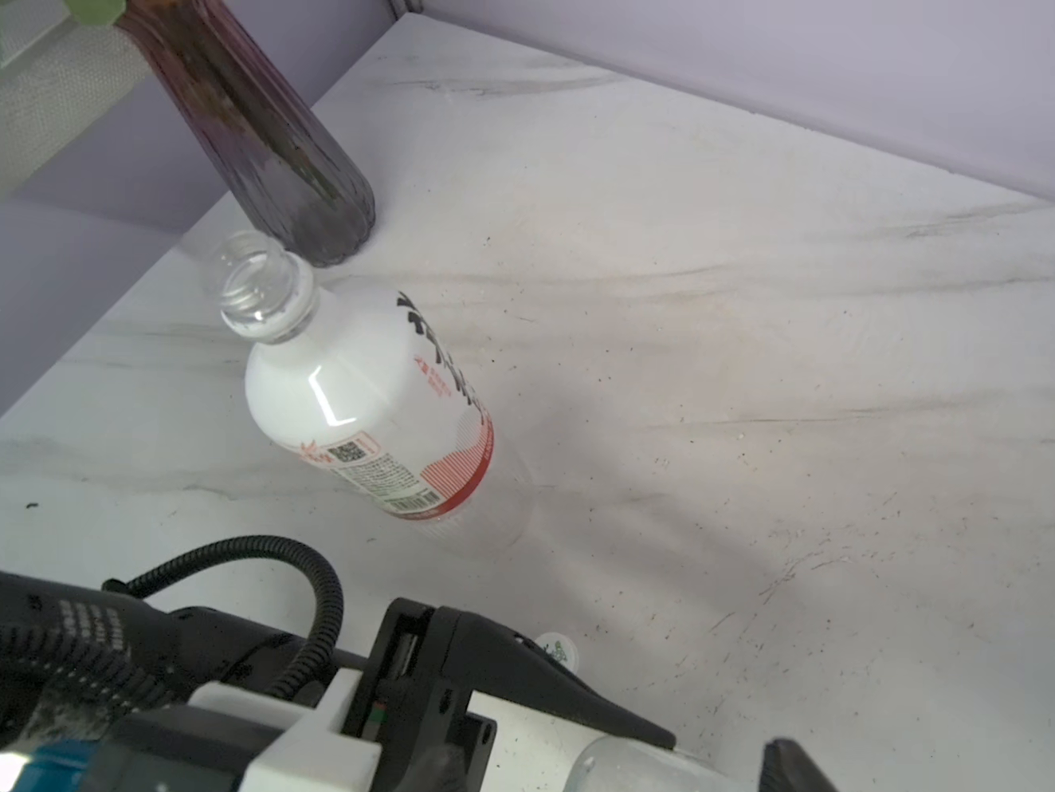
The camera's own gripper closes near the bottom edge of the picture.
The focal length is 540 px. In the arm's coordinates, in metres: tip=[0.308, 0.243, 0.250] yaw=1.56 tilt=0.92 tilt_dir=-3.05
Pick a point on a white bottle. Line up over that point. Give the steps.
White bottle: at (358, 392)
Spot straight below the gripper: (644, 762)
Gap right in the image ≈ -0.098 m
Gap up in the image ≈ 0.111 m
Image right, in the arm's axes = (cos(yaw), sin(yaw)) = (cos(1.56), sin(1.56)) = (0.011, 1.000)
Image up, in the arm's axes = (-sin(yaw), cos(yaw)) = (-1.000, 0.011)
Move = gap right · image right + gap up · image up = -0.098 · (0.011, 1.000) + 0.111 · (-1.000, 0.011) = (-0.112, -0.097) m
New position = tip + move = (0.308, 0.243) + (-0.112, -0.097) = (0.196, 0.146) m
Length of the move = √((-0.112)² + (-0.097)²) = 0.148 m
Lined up already (within 0.02 m)? 0.148 ≥ 0.02, so no
